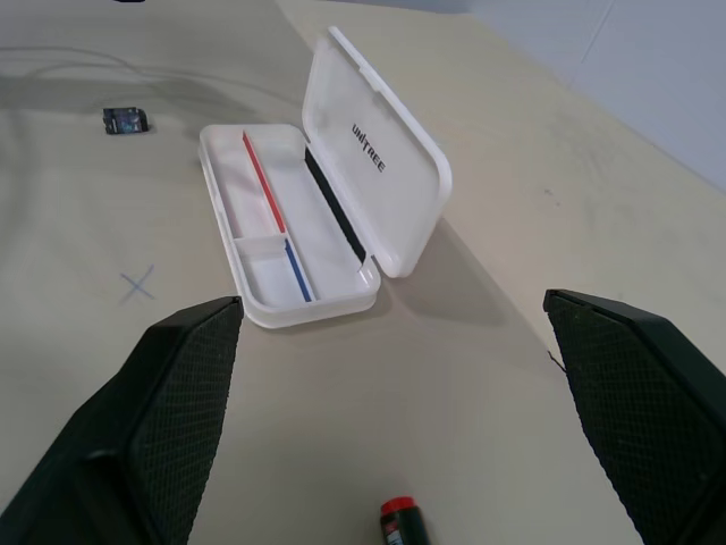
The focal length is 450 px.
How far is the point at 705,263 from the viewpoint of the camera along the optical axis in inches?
16.41

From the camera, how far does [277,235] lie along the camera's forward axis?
29.0 cm

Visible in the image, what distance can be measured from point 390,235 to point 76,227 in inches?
7.79

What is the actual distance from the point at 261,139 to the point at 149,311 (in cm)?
20.0

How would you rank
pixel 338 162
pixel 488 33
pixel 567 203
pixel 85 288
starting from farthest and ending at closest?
pixel 488 33, pixel 567 203, pixel 338 162, pixel 85 288

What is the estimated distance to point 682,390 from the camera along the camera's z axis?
0.201 feet

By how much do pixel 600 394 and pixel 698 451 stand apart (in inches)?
0.88

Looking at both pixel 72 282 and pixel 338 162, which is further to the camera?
pixel 338 162

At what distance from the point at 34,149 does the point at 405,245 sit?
28.2cm

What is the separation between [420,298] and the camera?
302 mm

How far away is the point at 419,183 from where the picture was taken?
0.248m

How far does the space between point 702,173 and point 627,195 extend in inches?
7.52

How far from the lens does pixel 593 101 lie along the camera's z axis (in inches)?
27.06

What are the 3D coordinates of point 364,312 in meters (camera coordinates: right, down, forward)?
(0.004, 0.026, 0.283)

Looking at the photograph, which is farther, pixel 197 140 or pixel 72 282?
pixel 197 140

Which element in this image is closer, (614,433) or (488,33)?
(614,433)

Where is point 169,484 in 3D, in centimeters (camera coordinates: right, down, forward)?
(-2.7, 3.1, 6.4)

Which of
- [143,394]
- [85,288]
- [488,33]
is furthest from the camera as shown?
[488,33]

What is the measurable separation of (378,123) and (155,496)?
255mm

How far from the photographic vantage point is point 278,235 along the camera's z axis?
0.954ft

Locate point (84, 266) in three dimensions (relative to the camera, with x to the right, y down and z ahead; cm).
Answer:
(-16.0, -0.4, 25.9)

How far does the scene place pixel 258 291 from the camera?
26.8cm

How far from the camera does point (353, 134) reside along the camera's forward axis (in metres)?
0.313
